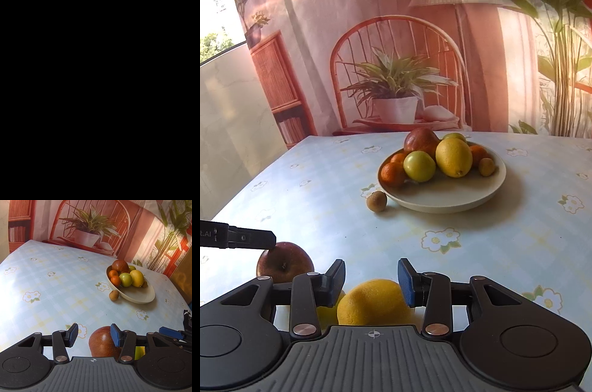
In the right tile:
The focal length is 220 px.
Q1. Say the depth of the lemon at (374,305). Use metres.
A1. Roughly 0.122 m.

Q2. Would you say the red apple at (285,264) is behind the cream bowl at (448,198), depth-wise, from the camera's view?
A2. No.

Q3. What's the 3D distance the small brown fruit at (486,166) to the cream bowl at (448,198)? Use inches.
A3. Roughly 3.3 in.

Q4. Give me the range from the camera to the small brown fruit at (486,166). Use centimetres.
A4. Roughly 31.9 cm.

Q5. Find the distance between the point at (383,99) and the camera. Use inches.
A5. Roughly 24.8 in.

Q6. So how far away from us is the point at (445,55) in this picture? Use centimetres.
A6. Roughly 49.4 cm.

